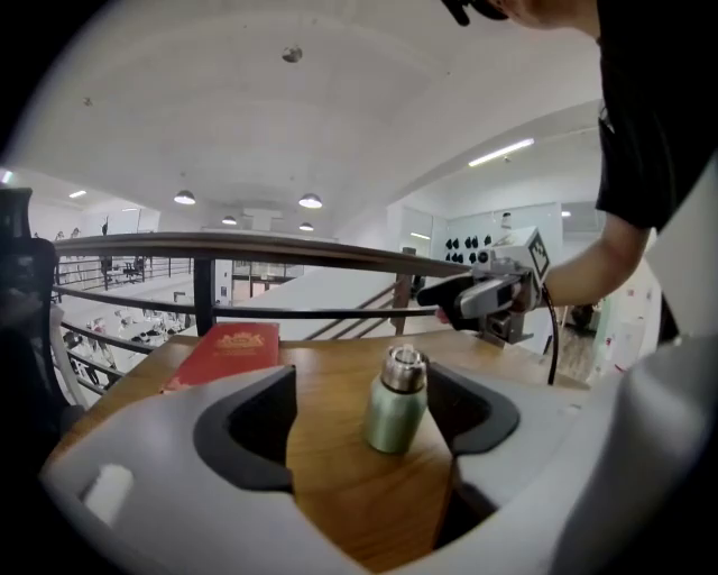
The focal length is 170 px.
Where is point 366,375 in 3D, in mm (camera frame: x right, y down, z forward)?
(11, 188, 328)

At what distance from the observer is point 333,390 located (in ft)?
0.897

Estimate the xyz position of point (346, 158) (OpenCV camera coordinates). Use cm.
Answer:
(-32.0, -274.5, 313.2)

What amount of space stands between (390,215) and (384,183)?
2.010 feet

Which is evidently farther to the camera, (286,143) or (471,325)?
(286,143)

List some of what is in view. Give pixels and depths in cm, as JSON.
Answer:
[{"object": "cup", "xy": [397, 401], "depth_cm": 15.0}]

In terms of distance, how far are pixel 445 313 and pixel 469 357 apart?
12.18 inches

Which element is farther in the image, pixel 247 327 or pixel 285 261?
pixel 285 261

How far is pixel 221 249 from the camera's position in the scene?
39.3 cm

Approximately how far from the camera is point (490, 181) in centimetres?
248.8

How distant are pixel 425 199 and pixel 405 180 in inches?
50.67

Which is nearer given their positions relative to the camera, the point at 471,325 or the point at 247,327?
the point at 471,325

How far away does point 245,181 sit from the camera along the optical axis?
135.47 inches

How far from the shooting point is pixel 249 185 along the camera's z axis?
11.975 feet

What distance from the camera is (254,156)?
8.910ft

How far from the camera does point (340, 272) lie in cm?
210.2

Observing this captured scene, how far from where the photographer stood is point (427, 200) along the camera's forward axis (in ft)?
10.668

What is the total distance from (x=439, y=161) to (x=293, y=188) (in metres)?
3.793
